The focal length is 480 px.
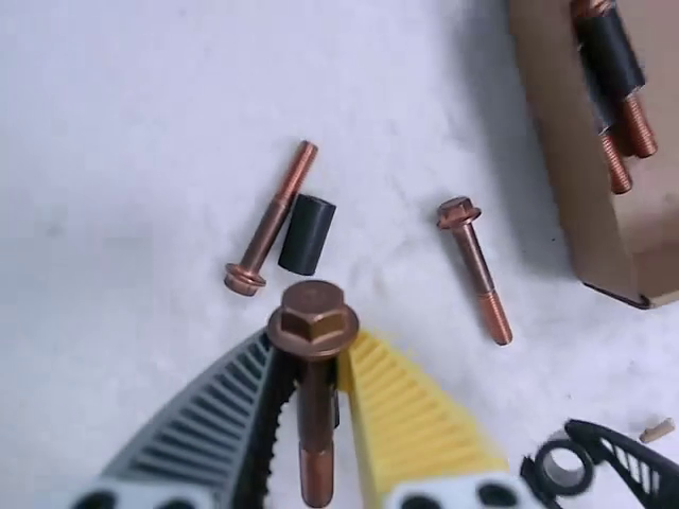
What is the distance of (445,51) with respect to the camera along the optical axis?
8.49 inches

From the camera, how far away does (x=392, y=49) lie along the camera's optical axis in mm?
215

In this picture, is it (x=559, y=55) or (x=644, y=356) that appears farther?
(x=644, y=356)

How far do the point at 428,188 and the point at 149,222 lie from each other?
134mm

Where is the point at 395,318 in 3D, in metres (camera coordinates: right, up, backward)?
(0.027, -0.032, -0.239)

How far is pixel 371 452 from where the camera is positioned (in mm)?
88

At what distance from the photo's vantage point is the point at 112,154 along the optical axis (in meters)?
0.223

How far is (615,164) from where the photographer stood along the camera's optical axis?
0.218m

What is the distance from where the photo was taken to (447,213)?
0.217 metres

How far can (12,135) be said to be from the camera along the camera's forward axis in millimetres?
221

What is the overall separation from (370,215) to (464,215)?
0.043 m

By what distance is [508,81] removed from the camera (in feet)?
0.716

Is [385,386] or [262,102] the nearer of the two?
[385,386]

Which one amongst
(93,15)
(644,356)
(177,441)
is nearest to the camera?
(177,441)

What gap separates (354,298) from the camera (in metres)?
0.237

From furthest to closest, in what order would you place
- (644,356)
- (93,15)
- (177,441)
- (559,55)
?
(644,356)
(93,15)
(559,55)
(177,441)

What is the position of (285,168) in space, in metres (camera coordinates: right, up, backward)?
(-0.026, 0.040, -0.225)

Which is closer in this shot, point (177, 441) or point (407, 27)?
point (177, 441)

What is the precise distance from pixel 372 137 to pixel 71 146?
13.9 centimetres

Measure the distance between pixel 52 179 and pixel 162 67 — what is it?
0.074 metres

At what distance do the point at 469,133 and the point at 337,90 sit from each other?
0.064 meters

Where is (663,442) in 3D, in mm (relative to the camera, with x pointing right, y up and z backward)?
(168, -99, -249)

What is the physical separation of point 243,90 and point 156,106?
0.132ft
